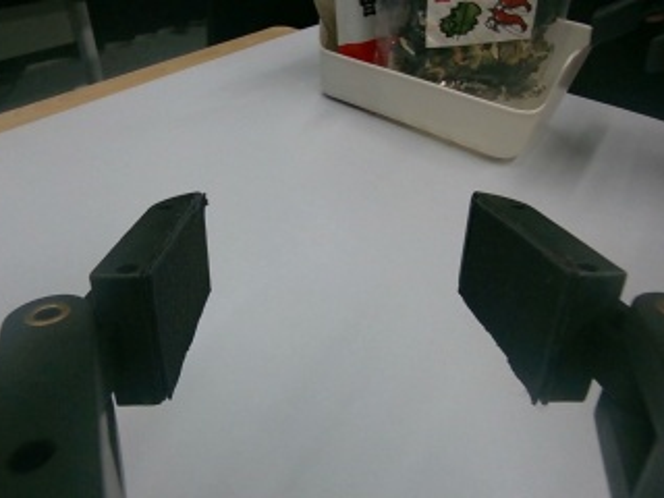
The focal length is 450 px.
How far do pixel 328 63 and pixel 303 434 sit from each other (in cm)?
35.6

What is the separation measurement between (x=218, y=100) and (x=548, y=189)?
31.7 cm

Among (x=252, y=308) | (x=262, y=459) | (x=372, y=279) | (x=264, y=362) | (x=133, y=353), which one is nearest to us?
(x=133, y=353)

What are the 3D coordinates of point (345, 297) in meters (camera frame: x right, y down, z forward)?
(0.007, 0.029, 0.268)

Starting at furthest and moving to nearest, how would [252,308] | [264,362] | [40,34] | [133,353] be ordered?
1. [40,34]
2. [252,308]
3. [264,362]
4. [133,353]

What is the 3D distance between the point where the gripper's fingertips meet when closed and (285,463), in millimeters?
130

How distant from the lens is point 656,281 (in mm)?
312

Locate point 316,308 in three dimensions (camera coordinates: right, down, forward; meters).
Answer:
(-0.009, 0.034, 0.260)

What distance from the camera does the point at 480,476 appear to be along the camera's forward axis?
200 mm

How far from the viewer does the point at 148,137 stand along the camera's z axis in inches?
14.89

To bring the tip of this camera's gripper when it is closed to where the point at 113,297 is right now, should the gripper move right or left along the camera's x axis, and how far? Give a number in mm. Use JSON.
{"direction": "left", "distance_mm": 33}

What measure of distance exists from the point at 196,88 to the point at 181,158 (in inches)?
5.58

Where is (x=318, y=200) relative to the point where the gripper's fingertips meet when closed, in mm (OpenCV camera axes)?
(-10, -32, 230)

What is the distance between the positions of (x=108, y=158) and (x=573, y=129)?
17.64 inches

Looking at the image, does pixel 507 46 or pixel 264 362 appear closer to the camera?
pixel 264 362

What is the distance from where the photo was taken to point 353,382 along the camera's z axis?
226 millimetres

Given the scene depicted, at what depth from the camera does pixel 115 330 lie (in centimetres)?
7.0

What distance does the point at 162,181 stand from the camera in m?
0.335

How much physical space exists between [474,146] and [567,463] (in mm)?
274

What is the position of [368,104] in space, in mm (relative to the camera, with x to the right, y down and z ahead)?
(35, -142, 445)

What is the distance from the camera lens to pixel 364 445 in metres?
0.203

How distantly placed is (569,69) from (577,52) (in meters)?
0.017

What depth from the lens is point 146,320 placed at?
0.228 feet

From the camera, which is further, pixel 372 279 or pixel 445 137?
pixel 445 137

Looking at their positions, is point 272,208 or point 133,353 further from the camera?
point 272,208

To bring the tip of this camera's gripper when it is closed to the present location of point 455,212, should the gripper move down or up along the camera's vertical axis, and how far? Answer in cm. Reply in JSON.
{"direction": "up", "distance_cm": 2.3}

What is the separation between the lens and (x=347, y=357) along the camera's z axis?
0.777 feet
